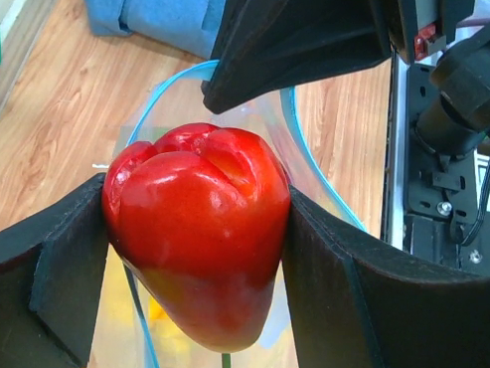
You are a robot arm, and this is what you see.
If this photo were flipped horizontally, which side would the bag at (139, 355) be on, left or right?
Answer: right
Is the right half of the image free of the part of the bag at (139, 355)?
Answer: yes
